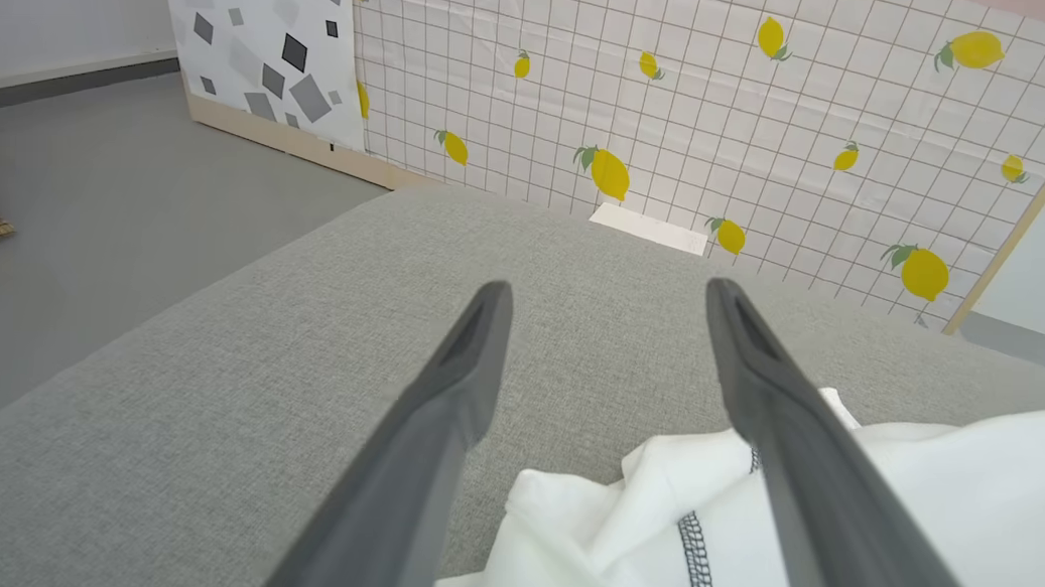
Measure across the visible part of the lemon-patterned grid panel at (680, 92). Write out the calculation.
Physical span: about 121.3 cm
Edge pixels: (351, 4), (1039, 188)
Apparent span = sqrt((1039 - 351)^2 + (188 - 4)^2) = 712 px
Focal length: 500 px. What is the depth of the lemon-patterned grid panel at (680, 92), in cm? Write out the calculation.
Depth = focal length * physical span / apparent span = 500 * 121.3 / 712 = 85.2 cm
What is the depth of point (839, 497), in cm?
6.2
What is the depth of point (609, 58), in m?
0.843
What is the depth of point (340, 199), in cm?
107.1
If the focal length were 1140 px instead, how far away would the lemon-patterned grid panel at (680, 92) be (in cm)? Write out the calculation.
Depth = focal length * physical span / apparent span = 1140 * 121.3 / 712 = 194.2 cm
